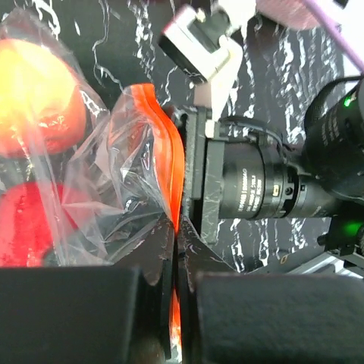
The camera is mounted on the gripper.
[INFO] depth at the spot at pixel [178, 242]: 11 cm
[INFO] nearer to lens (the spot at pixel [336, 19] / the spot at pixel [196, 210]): the spot at pixel [196, 210]
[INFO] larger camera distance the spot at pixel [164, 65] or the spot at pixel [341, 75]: the spot at pixel [341, 75]
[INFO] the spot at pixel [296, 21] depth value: 47 cm
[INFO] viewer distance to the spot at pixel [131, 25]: 31 cm
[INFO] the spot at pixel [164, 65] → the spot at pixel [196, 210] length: 22 cm
